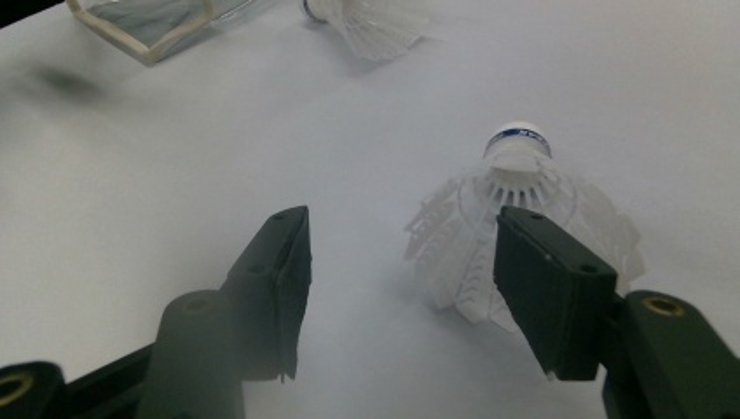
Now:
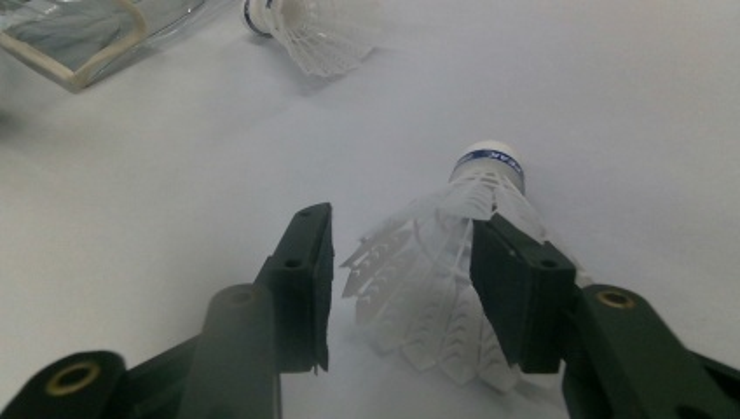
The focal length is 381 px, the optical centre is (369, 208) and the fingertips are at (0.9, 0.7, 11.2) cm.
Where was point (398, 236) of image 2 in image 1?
[446, 206]
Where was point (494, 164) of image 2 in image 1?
[524, 141]
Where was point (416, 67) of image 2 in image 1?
[457, 56]
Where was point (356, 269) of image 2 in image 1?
[415, 234]
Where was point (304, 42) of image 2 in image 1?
[356, 29]
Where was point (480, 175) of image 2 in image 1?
[511, 151]
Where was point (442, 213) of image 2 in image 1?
[479, 187]
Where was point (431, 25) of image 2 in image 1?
[474, 18]
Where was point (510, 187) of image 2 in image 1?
[536, 160]
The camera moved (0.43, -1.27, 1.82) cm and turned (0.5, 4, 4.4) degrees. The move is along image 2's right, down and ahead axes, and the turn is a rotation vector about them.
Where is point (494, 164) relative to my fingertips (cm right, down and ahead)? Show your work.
Match in image 1: (524, 141)
Lens distortion: small
Without the rotation = (524, 141) rotated by (-0.5, -4, -4.4) degrees = (488, 136)
Parallax in y = 136 - 164 = -28 px
Pixels from centre = 136 - 208 = -72 px
Depth = (focal length * move down - pixels from centre * move ahead) / parallax = (381 * (-1.27) - (-72) * 1.82) / (-28) = (-483.87 - (-131.04)) / (-28) = -352.83 / (-28) = 12.6 cm
Right of the camera = (x - centre x) * depth / focal length = (494 - 369) * 12.6 / 381 = 4.1 cm
Down from the camera = (y - centre y) * depth / focal length = (164 - 208) * 12.6 / 381 = -1.5 cm
Offset = (right, down, depth) - fingertips = (4.1, -1.5, 12.6) - (0.9, 0.7, 11.2) = (3.2, -2.2, 1.4) cm
Between the fingers? no
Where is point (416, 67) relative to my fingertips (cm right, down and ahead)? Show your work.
Match in image 1: (457, 56)
Lens distortion: small
Without the rotation = (457, 56) rotated by (-0.5, -4, -4.4) degrees = (418, 57)
Parallax in y = 57 - 67 = -10 px
Pixels from centre = 57 - 208 = -151 px
Depth = (focal length * move down - pixels from centre * move ahead) / parallax = (381 * (-1.27) - (-151) * 1.82) / (-10) = (-483.87 - (-274.82)) / (-10) = -209.05 / (-10) = 20.9 cm
Right of the camera = (x - centre x) * depth / focal length = (416 - 369) * 20.9 / 381 = 2.6 cm
Down from the camera = (y - centre y) * depth / focal length = (67 - 208) * 20.9 / 381 = -7.7 cm
Offset = (right, down, depth) - fingertips = (2.6, -7.7, 20.9) - (0.9, 0.7, 11.2) = (1.7, -8.4, 9.7) cm
Between the fingers? no
